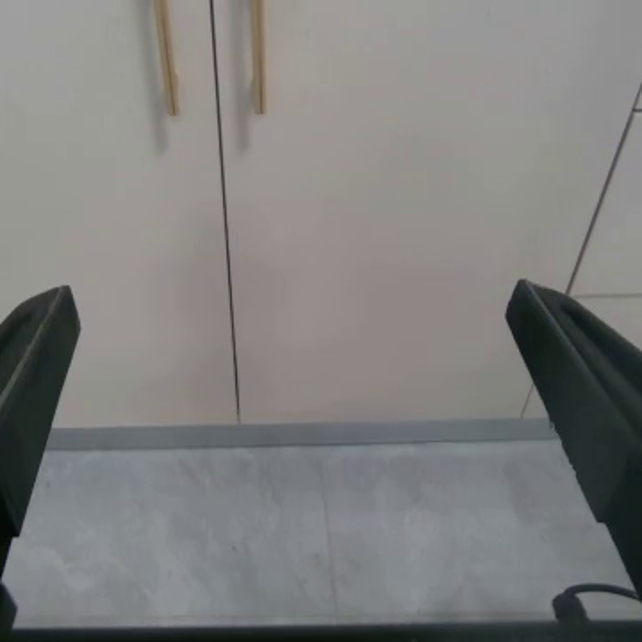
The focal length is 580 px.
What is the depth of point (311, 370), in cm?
78.7
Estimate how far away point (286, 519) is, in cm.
85.6
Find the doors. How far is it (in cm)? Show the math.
Location: (396, 179)
Endpoints: (229, 210), (591, 210)
Span in the image = 591 − 229 = 362 px
True span ≈ 40.3 cm
Distance = focal length × true span / span in the image = 580 × 40.3 / 362 = 64.6 cm
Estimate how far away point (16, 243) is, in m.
0.645
